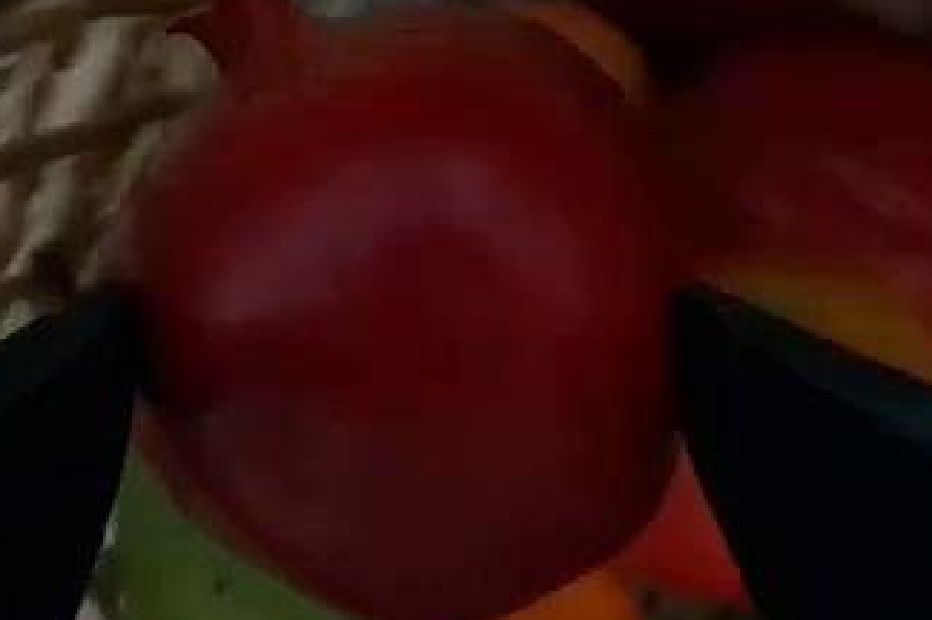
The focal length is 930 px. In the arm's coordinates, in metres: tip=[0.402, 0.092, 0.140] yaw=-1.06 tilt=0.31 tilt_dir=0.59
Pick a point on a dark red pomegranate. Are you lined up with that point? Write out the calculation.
Dark red pomegranate: at (400, 282)
Spot straight below the gripper: (419, 337)
Error right in the image ≈ -0.003 m
Error up in the image ≈ 0.007 m
Image right, in the arm's axes = (cos(yaw), sin(yaw)) = (cos(-1.06), sin(-1.06)) = (0.489, -0.872)
Image up, in the arm's axes = (-sin(yaw), cos(yaw)) = (0.872, 0.489)
Move = error right × image right + error up × image up = -0.003 × (0.489, -0.872) + 0.007 × (0.872, 0.489) = (0.005, 0.006) m
Target = tip + move = (0.402, 0.092) + (0.005, 0.006) = (0.407, 0.098) m
Distance to move = √(0.005² + 0.006²) = 0.008 m
Lined up (within 0.02 m)? 0.008 < 0.02, so yes
